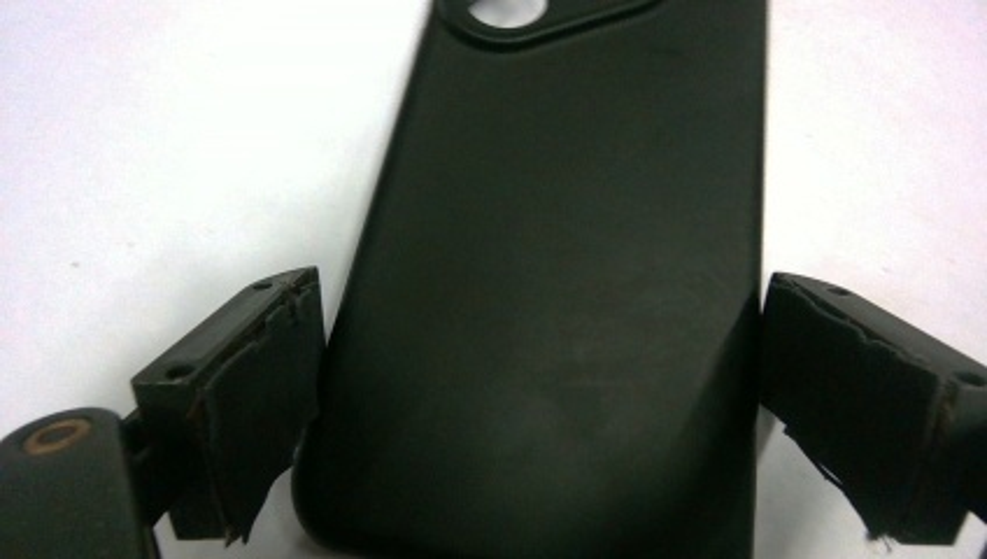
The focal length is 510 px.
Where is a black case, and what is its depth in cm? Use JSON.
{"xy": [531, 429], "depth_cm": 8.4}
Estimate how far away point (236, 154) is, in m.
0.112
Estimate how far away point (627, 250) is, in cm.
9.3
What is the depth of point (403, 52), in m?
0.121
